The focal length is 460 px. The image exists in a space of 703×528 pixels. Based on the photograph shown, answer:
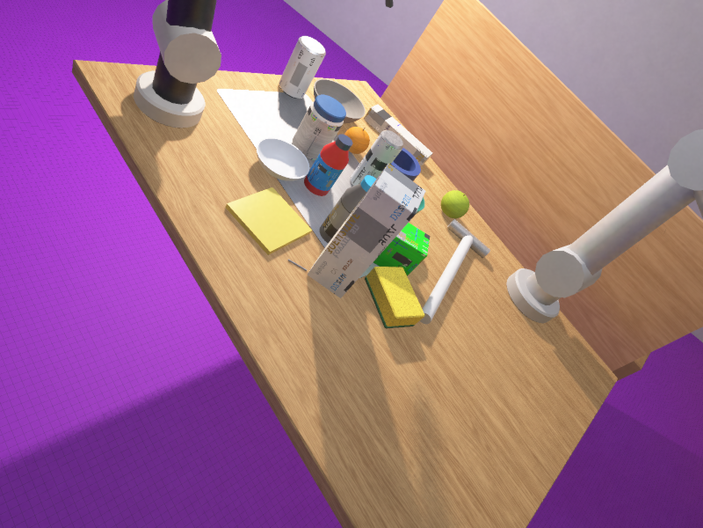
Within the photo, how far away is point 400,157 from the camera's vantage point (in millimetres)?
1104

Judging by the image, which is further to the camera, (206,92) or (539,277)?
(539,277)

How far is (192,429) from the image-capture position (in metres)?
1.25

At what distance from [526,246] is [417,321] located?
2.026ft

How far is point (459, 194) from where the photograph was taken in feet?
3.52

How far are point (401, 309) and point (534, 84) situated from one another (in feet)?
2.50

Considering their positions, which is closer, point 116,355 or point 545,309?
point 545,309

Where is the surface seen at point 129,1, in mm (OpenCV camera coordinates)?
(-1121, -1326, 2312)

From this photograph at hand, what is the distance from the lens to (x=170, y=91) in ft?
2.55

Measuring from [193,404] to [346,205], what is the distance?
839 mm

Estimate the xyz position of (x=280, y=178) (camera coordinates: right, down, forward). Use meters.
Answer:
(-0.130, -0.158, 0.844)

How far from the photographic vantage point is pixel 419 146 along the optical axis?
1176mm

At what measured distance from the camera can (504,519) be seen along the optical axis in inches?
26.41

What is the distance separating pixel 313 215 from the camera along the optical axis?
0.86 metres

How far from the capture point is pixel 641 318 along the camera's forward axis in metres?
1.12

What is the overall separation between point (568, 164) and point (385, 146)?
543 mm

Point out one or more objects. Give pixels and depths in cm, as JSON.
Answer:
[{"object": "hammer", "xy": [452, 267], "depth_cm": 94.5}, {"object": "bottle", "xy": [329, 165], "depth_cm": 85.0}, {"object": "can", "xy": [301, 67], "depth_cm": 101.6}, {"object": "sponge", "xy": [394, 297], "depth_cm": 78.1}]

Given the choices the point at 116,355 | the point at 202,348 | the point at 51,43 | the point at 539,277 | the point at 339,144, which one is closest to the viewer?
the point at 339,144
